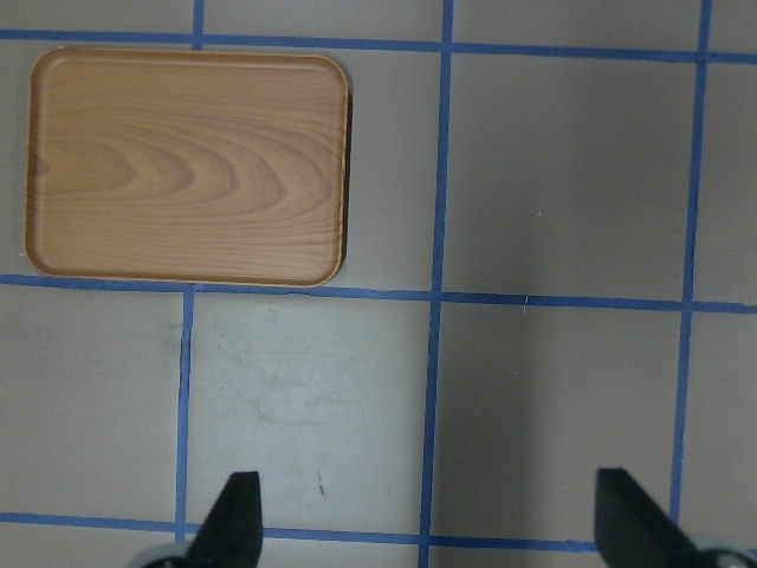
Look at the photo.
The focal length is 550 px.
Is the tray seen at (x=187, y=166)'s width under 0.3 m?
yep
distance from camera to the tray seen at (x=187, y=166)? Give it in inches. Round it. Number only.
21
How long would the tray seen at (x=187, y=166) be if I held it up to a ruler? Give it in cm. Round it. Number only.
31
